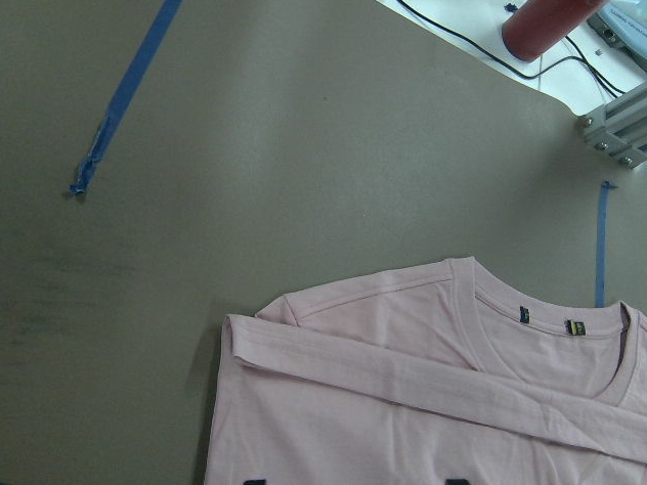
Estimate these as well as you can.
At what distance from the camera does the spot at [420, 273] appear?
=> Approximately 342mm.
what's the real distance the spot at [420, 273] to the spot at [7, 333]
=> roughly 251mm
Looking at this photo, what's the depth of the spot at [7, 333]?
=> 236mm, roughly.
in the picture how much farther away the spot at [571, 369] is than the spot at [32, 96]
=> By about 97mm.
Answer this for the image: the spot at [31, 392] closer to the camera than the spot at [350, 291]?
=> yes
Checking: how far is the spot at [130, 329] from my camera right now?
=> Approximately 259mm.
